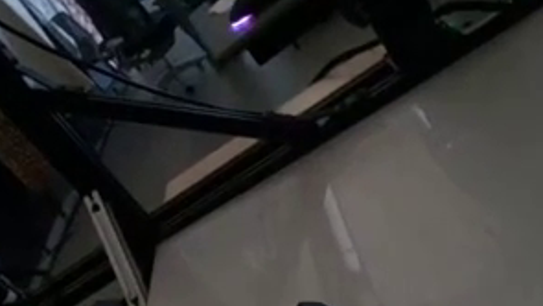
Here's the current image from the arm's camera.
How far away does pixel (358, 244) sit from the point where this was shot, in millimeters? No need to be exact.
approximately 479mm
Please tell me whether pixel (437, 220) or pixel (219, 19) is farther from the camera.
pixel (219, 19)
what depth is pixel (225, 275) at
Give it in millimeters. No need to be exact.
approximately 554mm
